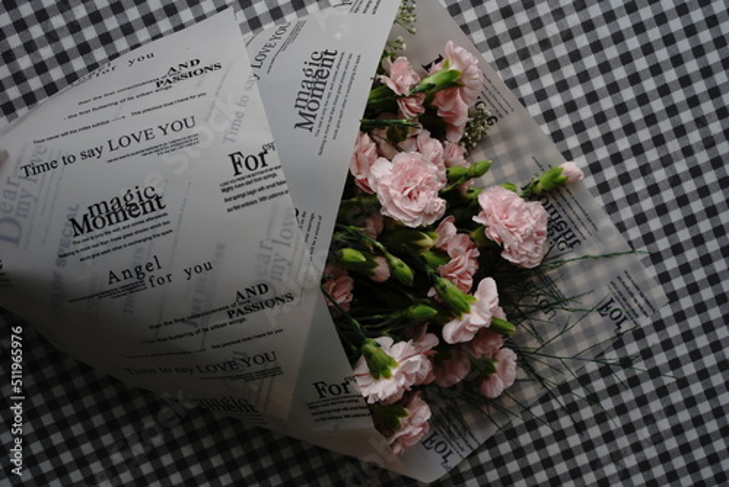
the flower bud @ column 556, row 178 measured width ... 0.013 m
approx. length of the pink carnation @ column 513, row 225 ... 0.052 m
object length the flower bud @ column 556, row 178 ... 0.033 m
the bouquet @ column 432, row 244 distance from lens ... 0.634 m
distance from the bouquet @ column 432, row 244 to the pink carnation @ column 513, row 225 ... 0.052 m
